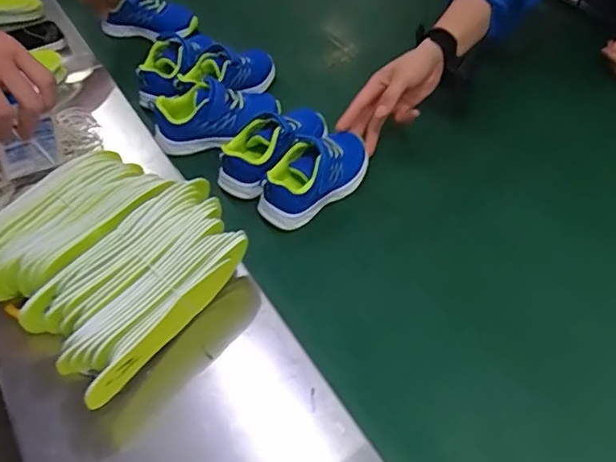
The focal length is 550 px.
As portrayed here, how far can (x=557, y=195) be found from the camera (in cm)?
68.4

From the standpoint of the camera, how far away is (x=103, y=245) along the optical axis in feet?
1.61

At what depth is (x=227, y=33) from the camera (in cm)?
154.8

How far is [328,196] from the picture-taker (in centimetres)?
65.0

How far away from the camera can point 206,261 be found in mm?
495

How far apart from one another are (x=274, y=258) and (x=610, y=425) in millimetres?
386

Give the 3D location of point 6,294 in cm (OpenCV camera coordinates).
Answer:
(-27.3, 5.7, 50.7)

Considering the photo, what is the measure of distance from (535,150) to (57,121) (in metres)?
0.64

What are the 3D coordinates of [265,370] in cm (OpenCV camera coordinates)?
(-3.8, 12.6, 49.3)

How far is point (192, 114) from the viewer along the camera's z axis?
2.335ft

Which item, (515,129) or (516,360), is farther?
(515,129)

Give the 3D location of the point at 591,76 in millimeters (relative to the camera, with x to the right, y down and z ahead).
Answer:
(443, -241, 835)

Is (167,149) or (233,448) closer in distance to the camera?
(233,448)

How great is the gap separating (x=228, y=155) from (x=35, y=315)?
0.915ft

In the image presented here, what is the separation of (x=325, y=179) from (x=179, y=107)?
0.24m

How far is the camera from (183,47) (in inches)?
31.04

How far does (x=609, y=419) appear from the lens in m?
0.52

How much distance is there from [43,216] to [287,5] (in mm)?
1225

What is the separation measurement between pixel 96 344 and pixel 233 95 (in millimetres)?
411

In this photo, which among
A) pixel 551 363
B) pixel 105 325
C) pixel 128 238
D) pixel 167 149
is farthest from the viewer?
pixel 167 149

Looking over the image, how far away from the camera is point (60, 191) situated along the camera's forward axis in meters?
0.55

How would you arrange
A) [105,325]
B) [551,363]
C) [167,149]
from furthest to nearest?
[167,149]
[551,363]
[105,325]

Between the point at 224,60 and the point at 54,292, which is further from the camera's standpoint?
the point at 224,60
